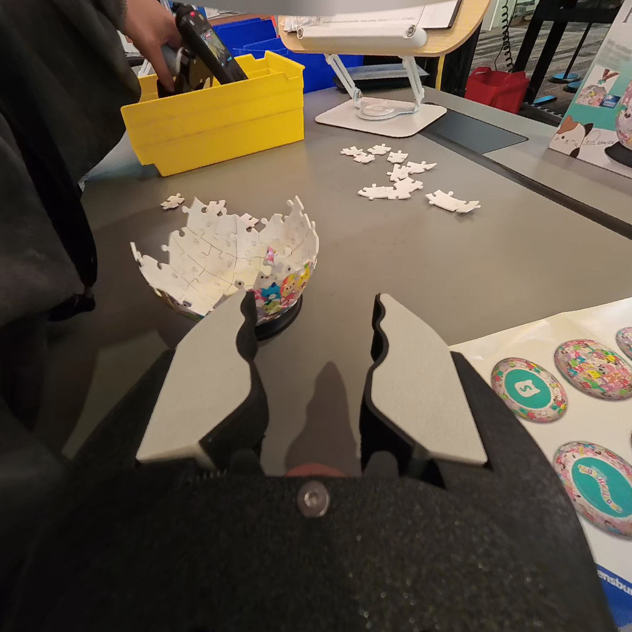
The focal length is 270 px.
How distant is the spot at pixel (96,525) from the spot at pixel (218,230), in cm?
24.5
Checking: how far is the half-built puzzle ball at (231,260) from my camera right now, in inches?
10.4
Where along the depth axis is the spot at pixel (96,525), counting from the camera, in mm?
49
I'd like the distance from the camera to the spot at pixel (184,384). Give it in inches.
3.0
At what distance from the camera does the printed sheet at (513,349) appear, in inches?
7.9
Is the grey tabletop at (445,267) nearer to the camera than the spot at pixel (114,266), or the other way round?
grey tabletop at (445,267)
